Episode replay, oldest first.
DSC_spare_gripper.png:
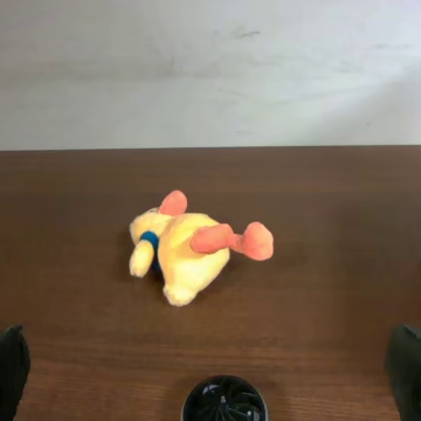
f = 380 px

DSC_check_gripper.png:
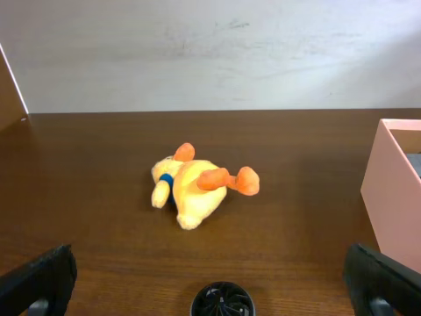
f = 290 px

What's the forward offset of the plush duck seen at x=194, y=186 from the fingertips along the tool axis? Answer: 20.3 centimetres
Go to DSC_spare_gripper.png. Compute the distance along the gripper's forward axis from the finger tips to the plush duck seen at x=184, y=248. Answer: 20.0 centimetres
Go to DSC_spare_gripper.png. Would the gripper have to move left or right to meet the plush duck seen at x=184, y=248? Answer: left
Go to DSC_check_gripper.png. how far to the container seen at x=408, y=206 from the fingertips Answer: 21.8 centimetres
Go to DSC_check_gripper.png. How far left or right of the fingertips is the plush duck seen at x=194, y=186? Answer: left by 1.9 centimetres
